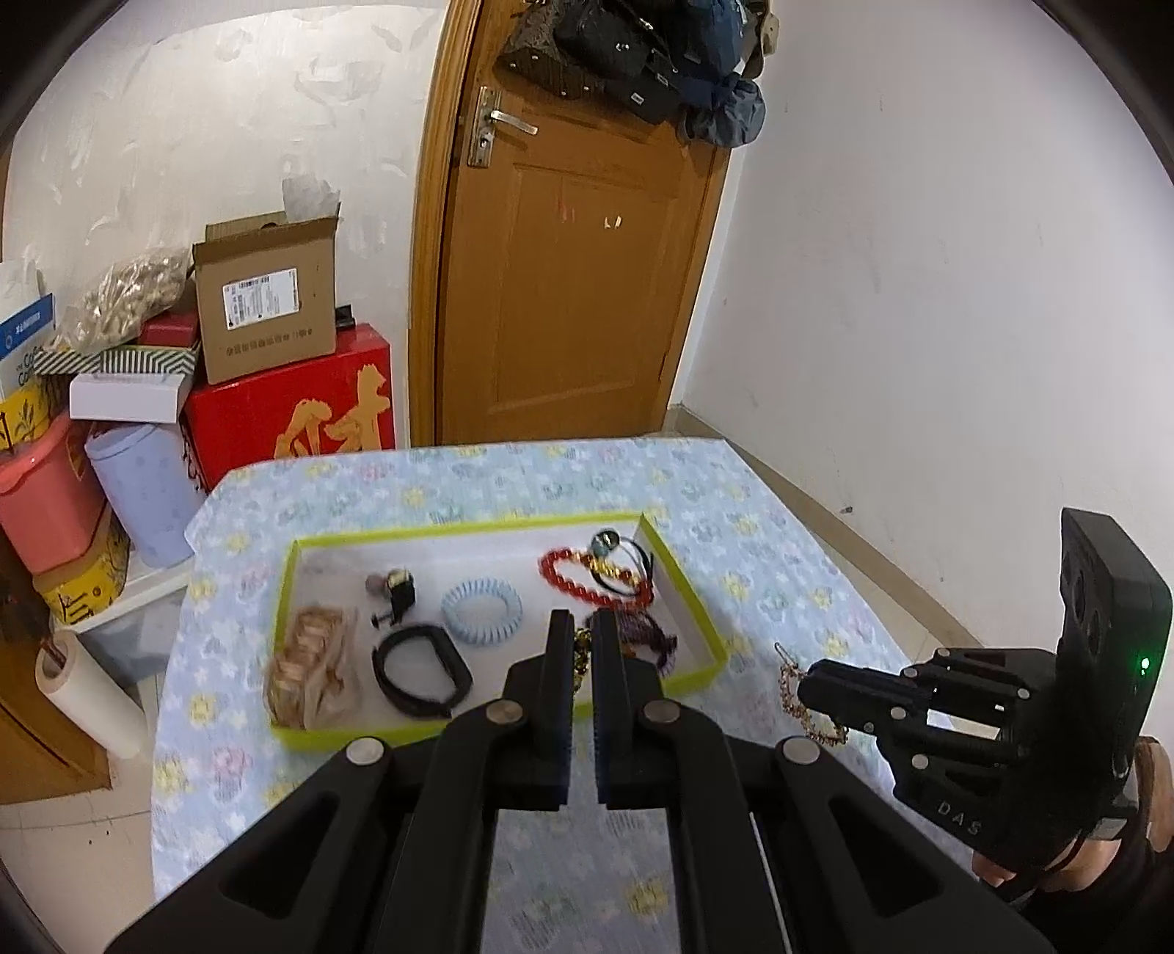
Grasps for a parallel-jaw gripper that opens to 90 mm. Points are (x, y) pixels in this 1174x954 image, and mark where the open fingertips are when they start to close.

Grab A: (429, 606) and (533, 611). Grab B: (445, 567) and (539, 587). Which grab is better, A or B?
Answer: A

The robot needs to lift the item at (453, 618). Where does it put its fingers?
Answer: [[426, 611], [536, 609]]

